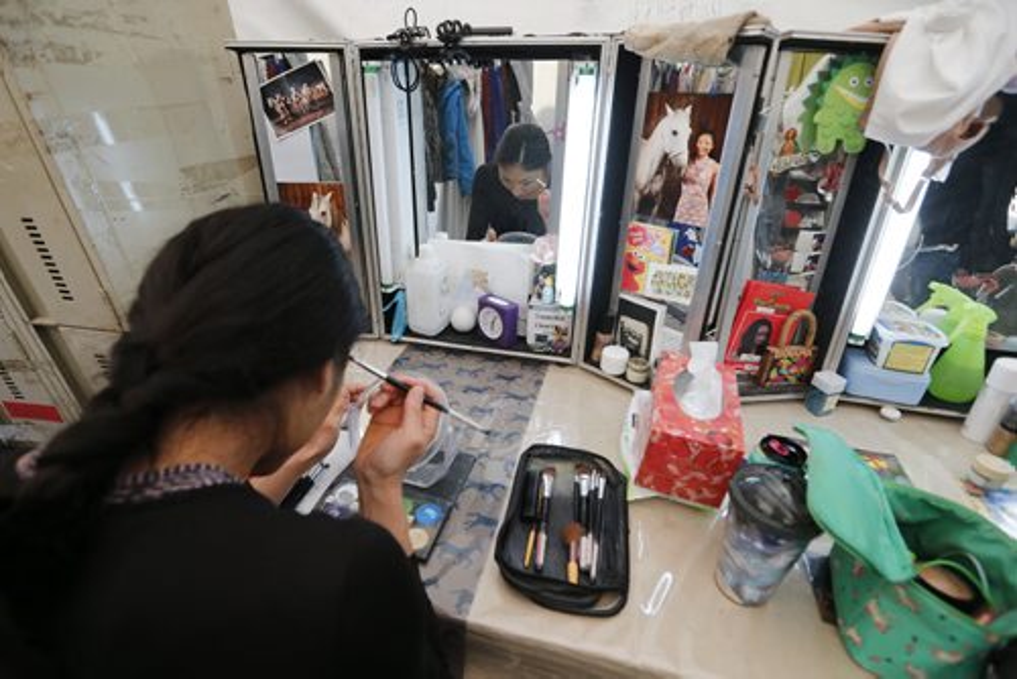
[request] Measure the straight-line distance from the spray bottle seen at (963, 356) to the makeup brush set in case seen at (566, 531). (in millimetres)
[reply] Looks like 706 millimetres.
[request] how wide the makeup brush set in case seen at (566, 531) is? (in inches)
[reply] 5.8 inches wide.
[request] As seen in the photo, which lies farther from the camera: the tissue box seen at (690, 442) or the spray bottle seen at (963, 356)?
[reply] The spray bottle is deeper.
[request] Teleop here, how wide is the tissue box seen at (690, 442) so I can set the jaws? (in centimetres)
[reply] Around 11.1 centimetres, I'd say.
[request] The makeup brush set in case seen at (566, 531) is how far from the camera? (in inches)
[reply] Its depth is about 24.6 inches.
